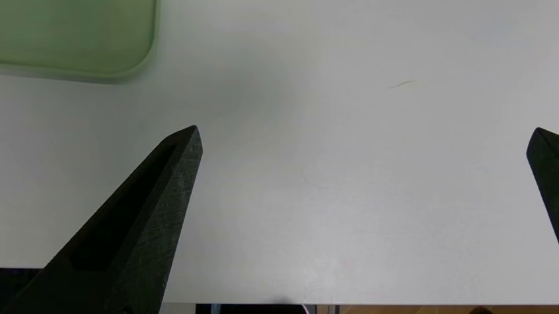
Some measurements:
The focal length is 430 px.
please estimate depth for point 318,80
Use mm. 353
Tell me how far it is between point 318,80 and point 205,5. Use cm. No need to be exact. 11
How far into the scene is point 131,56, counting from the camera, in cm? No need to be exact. 34
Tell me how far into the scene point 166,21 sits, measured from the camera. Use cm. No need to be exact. 34
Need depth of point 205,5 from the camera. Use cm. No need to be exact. 35
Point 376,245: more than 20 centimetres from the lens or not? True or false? true
